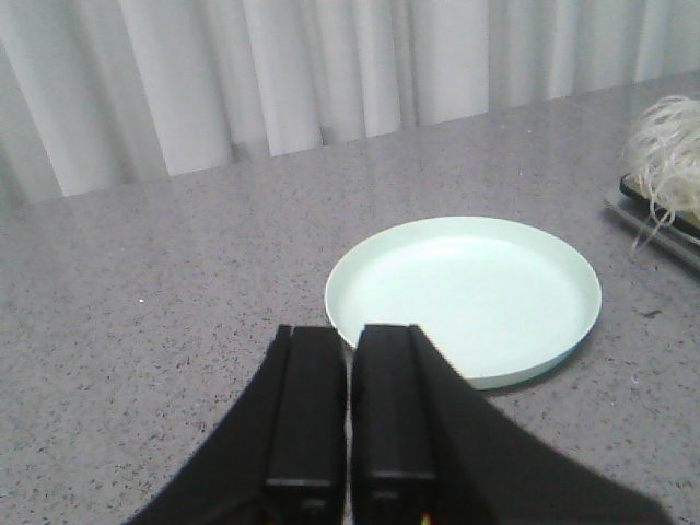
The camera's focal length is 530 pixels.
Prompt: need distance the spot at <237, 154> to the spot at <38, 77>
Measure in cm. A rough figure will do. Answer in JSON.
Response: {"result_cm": 24}

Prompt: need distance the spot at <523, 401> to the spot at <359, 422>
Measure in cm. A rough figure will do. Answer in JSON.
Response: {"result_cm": 24}

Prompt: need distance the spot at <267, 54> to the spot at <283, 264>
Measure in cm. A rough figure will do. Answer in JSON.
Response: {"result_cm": 30}

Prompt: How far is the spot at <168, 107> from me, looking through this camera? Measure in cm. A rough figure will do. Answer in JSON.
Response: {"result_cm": 65}

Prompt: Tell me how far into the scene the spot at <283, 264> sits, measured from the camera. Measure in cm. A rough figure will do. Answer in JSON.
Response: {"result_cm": 46}

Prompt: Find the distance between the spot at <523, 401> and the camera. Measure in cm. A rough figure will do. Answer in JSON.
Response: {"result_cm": 30}

